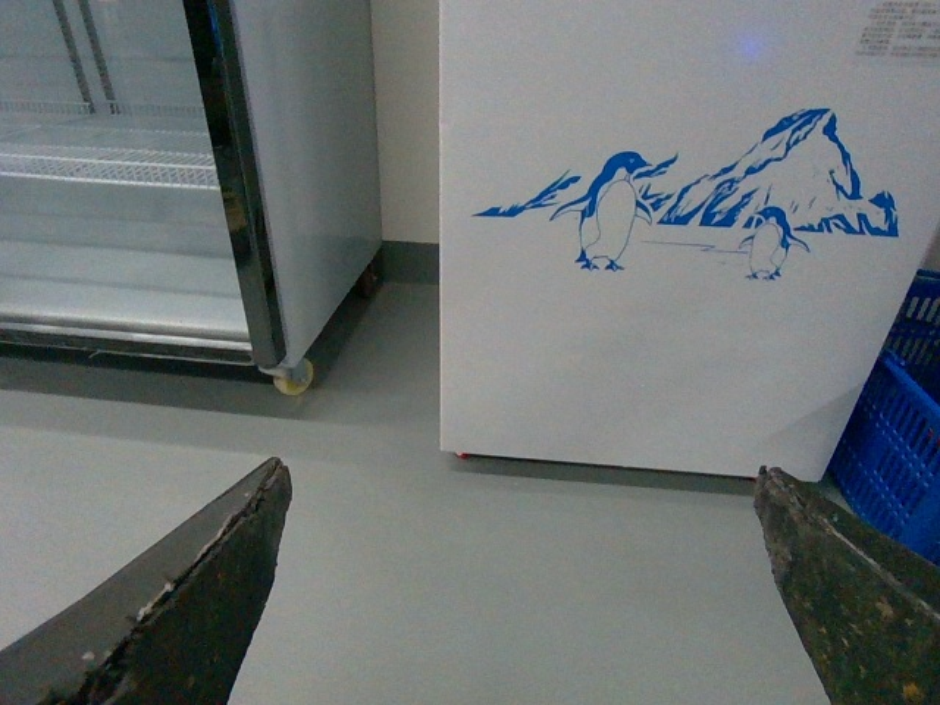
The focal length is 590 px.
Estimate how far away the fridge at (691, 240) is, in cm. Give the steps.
True size ~ 48.0 cm
Endpoints: (441, 240), (930, 240)
Size in pixels = 930 - 441 = 489 px
Depth = focal length * true size / size in pixels = 590 * 48.0 / 489 = 57.9 cm
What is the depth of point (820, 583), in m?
0.083
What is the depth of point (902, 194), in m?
0.542
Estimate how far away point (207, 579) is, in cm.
7.4
